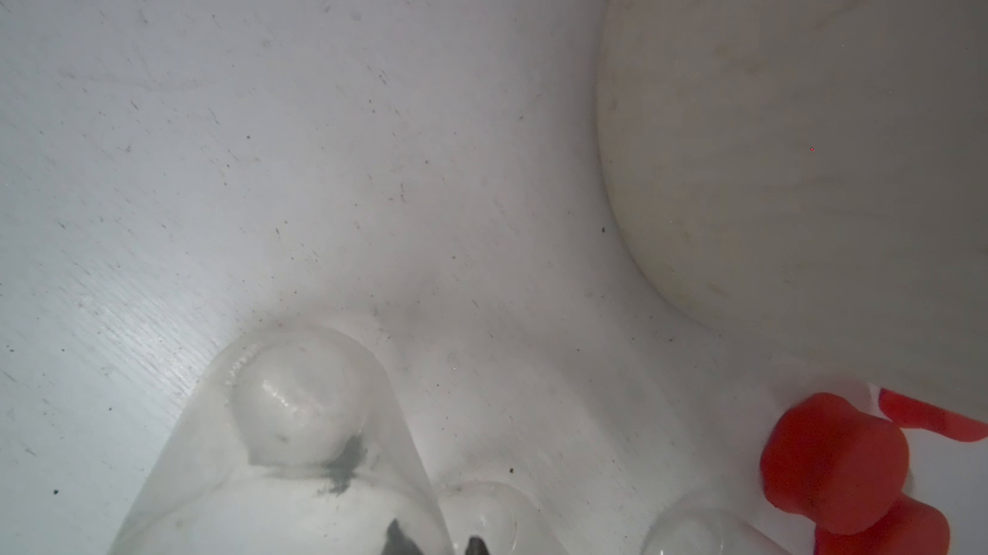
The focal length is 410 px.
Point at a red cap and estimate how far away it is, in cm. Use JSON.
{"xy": [835, 458], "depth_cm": 21.2}
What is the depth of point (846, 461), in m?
0.210
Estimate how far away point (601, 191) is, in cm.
18.0
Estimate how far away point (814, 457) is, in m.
0.219
